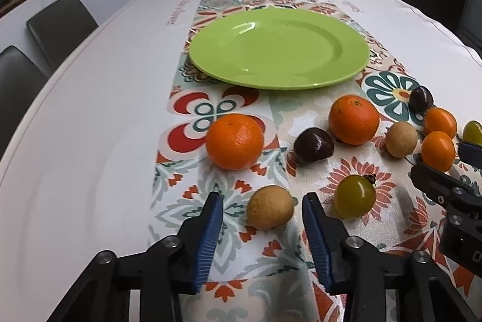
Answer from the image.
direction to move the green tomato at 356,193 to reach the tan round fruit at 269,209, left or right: left
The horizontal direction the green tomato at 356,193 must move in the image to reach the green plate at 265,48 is left.
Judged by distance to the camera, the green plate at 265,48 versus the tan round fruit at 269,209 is farther.
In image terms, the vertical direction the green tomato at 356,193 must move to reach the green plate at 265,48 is up.
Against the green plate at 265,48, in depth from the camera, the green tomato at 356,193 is closer.
